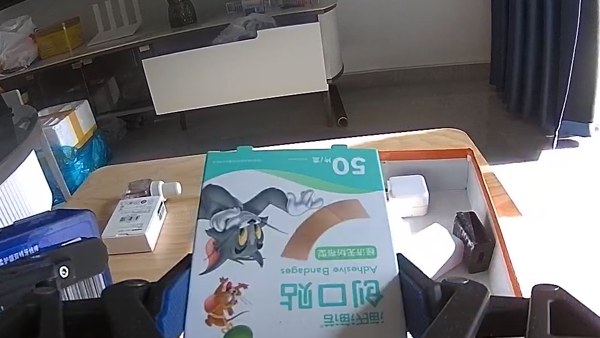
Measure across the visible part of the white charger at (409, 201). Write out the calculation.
True size ~ 4.3 cm
Endpoints: (406, 175), (411, 217)
Size in the image = sqrt((411 - 406)**2 + (217 - 175)**2) = 42 px
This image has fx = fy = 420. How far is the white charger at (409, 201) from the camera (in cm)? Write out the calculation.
Distance from the camera = focal length * true size / size in the image = 420 * 4.3 / 42 = 43.0 cm
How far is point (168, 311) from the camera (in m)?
0.094
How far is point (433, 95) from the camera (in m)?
1.589
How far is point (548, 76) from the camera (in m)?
1.126
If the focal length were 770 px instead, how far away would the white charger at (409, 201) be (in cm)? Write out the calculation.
Distance from the camera = focal length * true size / size in the image = 770 * 4.3 / 42 = 78.8 cm
